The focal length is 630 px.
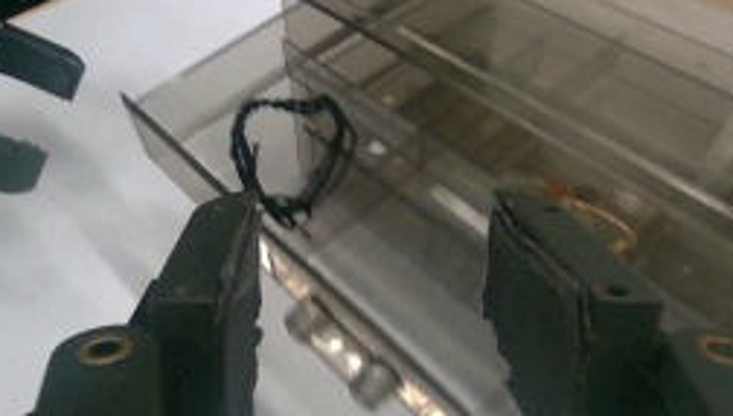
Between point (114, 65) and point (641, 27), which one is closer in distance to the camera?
point (641, 27)

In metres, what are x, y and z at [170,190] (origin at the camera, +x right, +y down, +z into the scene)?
(-0.098, -0.009, 0.309)

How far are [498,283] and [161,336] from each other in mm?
51

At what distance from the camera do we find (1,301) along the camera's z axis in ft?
0.882

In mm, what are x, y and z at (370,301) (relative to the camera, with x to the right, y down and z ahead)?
(1, 39, 269)

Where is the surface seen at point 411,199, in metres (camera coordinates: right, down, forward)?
(0.017, -0.004, 0.255)

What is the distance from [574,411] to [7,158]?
8.99 inches

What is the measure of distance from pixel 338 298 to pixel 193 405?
0.089m

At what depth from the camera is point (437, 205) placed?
24.5 cm

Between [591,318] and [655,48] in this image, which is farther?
[655,48]

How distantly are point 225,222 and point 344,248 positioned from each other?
19.6 cm

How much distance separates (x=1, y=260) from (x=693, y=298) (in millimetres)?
279

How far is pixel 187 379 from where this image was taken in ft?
0.240

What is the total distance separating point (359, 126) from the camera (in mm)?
252

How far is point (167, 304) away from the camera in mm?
71

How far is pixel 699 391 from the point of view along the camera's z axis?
0.064m

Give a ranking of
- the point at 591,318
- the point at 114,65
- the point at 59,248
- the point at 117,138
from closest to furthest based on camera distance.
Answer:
the point at 591,318
the point at 59,248
the point at 117,138
the point at 114,65

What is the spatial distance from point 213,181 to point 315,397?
0.336ft

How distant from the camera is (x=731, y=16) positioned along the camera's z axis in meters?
0.263

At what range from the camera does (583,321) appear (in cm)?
7.5

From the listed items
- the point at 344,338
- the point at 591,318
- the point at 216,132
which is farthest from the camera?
the point at 216,132

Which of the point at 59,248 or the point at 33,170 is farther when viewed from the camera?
the point at 59,248

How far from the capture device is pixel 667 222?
0.173m
